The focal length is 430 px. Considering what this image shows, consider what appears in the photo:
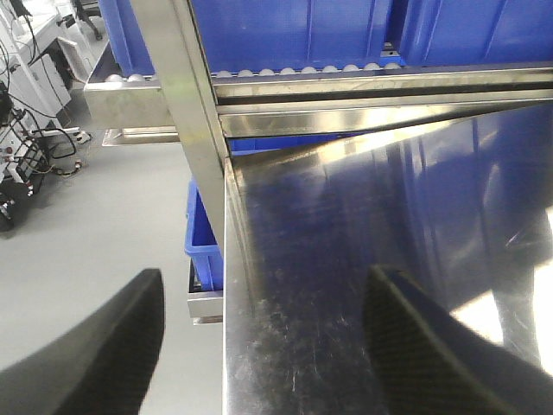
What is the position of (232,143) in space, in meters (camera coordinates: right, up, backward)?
(-0.052, 0.070, -0.661)

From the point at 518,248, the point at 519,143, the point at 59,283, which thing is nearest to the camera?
the point at 518,248

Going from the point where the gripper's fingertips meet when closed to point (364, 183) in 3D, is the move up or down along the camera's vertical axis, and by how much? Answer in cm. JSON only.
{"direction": "up", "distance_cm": 3.5}

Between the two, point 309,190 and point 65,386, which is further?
point 309,190

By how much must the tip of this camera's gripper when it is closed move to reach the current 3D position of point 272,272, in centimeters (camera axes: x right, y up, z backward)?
(0.6, -5.3, -29.6)

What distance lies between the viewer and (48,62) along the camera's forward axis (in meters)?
2.365

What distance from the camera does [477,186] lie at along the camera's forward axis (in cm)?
53.0

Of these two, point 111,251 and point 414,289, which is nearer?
point 414,289

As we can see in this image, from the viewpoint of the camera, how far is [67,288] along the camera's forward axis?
60.93 inches

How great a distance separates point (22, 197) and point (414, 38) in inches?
74.15

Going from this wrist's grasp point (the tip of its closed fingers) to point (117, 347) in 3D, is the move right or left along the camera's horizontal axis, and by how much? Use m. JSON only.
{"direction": "left", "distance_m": 0.029}

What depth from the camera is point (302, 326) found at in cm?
36.3

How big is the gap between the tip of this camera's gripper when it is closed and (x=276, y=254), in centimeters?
31.9

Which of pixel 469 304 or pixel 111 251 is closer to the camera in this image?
pixel 469 304

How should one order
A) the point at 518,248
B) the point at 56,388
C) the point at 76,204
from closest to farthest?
the point at 56,388
the point at 518,248
the point at 76,204

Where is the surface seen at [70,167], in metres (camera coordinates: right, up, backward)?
(-0.951, 0.101, -2.086)

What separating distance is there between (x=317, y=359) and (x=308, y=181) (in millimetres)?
236

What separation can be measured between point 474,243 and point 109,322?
458mm

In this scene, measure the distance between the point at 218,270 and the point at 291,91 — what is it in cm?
47.7

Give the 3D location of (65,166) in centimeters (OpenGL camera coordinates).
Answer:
(-98.0, 10.5, -209.6)

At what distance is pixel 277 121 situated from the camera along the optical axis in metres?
0.633

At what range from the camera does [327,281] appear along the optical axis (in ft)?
1.317

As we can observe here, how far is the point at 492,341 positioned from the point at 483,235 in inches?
5.05

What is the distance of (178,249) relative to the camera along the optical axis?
1599 millimetres

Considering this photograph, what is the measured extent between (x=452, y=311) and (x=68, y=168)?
6.743 feet

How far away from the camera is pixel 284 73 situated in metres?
0.715

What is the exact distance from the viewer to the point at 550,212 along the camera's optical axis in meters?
0.482
